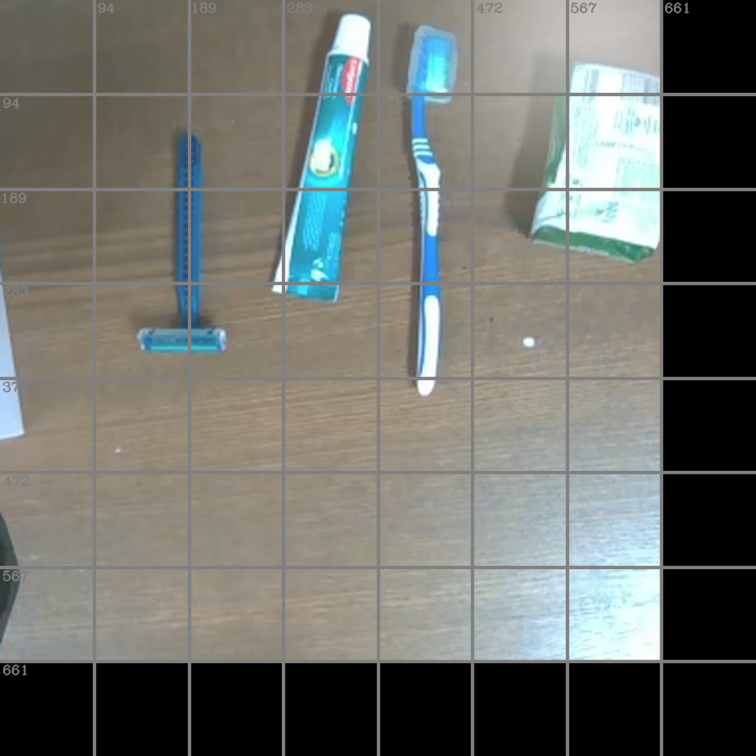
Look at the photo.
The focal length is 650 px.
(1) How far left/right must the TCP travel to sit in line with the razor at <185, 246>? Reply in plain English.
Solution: 7.3 centimeters to the left or so.
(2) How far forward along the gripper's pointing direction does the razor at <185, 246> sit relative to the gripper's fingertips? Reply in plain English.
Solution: The razor at <185, 246>: 25.1 centimeters.
